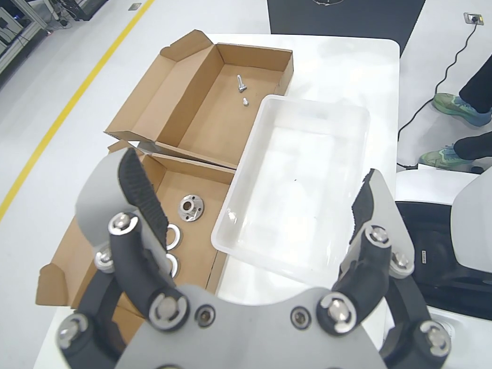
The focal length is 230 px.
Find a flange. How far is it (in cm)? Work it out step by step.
Location: (190, 207)
Opposite edges: (191, 194), (191, 221)
Apparent span = 221 - 194 = 27 px
Actual span ≈ 5.6 cm
Depth = focal length * actual span / apparent span = 230 * 5.6 / 27 = 47.7 cm
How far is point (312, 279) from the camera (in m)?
0.374
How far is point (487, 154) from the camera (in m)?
0.816
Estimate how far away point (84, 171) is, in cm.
146.2
